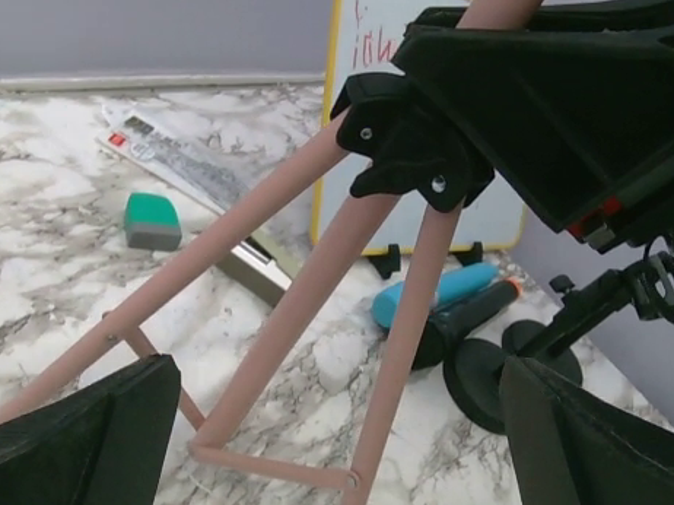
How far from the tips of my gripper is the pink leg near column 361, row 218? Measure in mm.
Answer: The gap is 101 mm.
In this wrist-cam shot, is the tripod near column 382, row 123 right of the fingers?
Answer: yes
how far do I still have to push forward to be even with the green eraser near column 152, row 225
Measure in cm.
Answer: Looks like 28.2 cm.
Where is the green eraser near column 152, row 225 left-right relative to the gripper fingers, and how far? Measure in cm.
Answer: It's 17.4 cm to the left.
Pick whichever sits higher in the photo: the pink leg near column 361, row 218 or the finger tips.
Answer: In the photo, the pink leg near column 361, row 218 appears higher than the finger tips.
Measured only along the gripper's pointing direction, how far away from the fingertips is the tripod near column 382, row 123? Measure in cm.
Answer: About 9.1 cm along the axis.
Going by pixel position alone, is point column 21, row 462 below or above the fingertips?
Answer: Point column 21, row 462 appears below the fingertips in the image.
